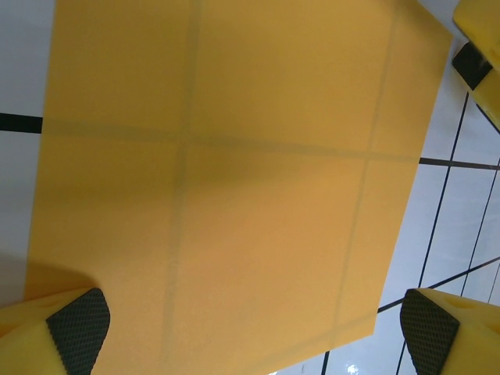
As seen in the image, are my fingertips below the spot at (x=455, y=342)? No.
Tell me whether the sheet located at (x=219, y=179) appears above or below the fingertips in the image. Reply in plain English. In the image, the sheet located at (x=219, y=179) is above the fingertips.
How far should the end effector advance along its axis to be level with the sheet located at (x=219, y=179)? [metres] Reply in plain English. About 0.030 m.
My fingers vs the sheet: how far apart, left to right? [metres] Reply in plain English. About 0.012 m left.
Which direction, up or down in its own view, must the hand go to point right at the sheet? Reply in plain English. Needs to go up.
